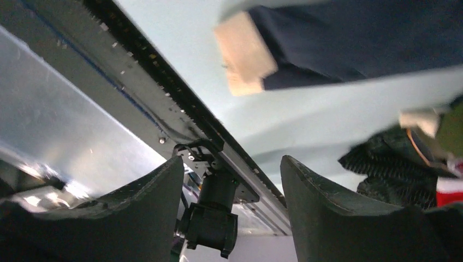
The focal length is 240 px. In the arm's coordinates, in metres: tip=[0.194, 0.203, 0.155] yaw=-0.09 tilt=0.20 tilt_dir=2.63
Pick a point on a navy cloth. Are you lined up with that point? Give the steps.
Navy cloth: pixel (339, 41)
Where the gripper would land: (253, 67)
Offset right in the picture ≈ 0.065 m
Offset up in the picture ≈ 0.040 m
Picture right, in the arm's axes = (cos(yaw), sin(yaw)) = (cos(-0.09), sin(-0.09)) = (0.996, -0.090)
Picture up, in the arm's axes = (-sin(yaw), cos(yaw)) = (0.090, 0.996)
Move = offset right × picture right + offset up × picture up = 0.065 × (0.996, -0.090) + 0.040 × (0.090, 0.996) = (0.068, 0.034) m
Target = tip + move = (0.194, 0.203) + (0.068, 0.034) = (0.262, 0.237) m
Length of the move = √(0.068² + 0.034²) = 0.076 m
Lined up (within 0.02 m)? 0.076 ≥ 0.02, so no
